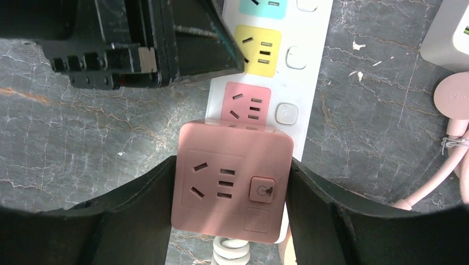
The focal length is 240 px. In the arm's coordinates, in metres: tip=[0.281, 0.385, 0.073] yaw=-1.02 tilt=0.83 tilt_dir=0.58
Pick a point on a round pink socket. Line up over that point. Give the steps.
Round pink socket: pixel (452, 91)
Spot straight below the gripper: (230, 160)
Gap right in the image ≈ 0.170 m
Gap up in the image ≈ 0.048 m
Image right, in the arm's axes = (cos(yaw), sin(yaw)) = (cos(-1.02), sin(-1.02)) = (0.523, -0.852)
Image up, in the arm's axes = (-sin(yaw), cos(yaw)) = (0.852, 0.523)
Move = gap right · image right + gap up · image up = 0.170 · (0.523, -0.852) + 0.048 · (0.852, 0.523) = (0.130, -0.120) m
Target = tip + move = (0.281, 0.385) + (0.130, -0.120) = (0.411, 0.265) m
Distance to move = √(0.130² + (-0.120)²) = 0.177 m
Lined up before moving (within 0.02 m)? 0.177 ≥ 0.02, so no
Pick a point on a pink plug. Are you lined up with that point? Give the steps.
Pink plug: pixel (233, 163)
Spot straight below the gripper: (230, 160)
Gap right in the image ≈ 0.002 m
Gap up in the image ≈ 0.003 m
Image right, in the arm's axes = (cos(yaw), sin(yaw)) = (cos(-1.02), sin(-1.02)) = (0.523, -0.852)
Image up, in the arm's axes = (-sin(yaw), cos(yaw)) = (0.852, 0.523)
Move = gap right · image right + gap up · image up = 0.002 · (0.523, -0.852) + 0.003 · (0.852, 0.523) = (0.004, 0.000) m
Target = tip + move = (0.281, 0.385) + (0.004, 0.000) = (0.285, 0.385) m
Distance to move = √(0.004² + 0.000²) = 0.004 m
Lined up (within 0.02 m)? 0.004 < 0.02, so yes
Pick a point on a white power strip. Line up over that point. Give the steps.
White power strip: pixel (285, 74)
Spot straight below the gripper: (230, 160)
Gap right in the image ≈ 0.039 m
Gap up in the image ≈ 0.059 m
Image right, in the arm's axes = (cos(yaw), sin(yaw)) = (cos(-1.02), sin(-1.02)) = (0.523, -0.852)
Image up, in the arm's axes = (-sin(yaw), cos(yaw)) = (0.852, 0.523)
Move = gap right · image right + gap up · image up = 0.039 · (0.523, -0.852) + 0.059 · (0.852, 0.523) = (0.071, -0.002) m
Target = tip + move = (0.281, 0.385) + (0.071, -0.002) = (0.352, 0.383) m
Distance to move = √(0.071² + (-0.002)²) = 0.071 m
Lined up before moving (within 0.02 m)? 0.071 ≥ 0.02, so no
